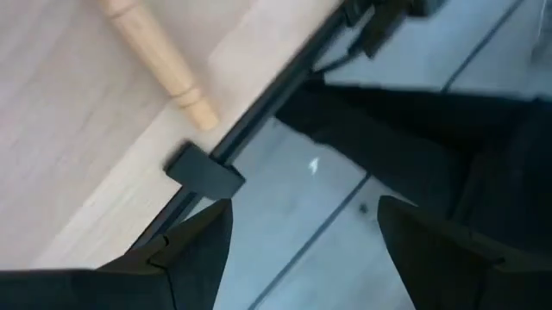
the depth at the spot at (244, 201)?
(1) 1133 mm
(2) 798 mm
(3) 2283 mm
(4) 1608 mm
1
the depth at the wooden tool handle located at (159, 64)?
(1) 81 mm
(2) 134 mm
2
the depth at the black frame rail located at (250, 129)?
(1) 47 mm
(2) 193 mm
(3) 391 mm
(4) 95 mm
2
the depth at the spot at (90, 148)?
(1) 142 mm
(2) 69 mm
1
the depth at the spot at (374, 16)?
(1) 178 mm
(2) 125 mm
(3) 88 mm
1
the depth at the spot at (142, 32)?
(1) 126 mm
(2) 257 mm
1
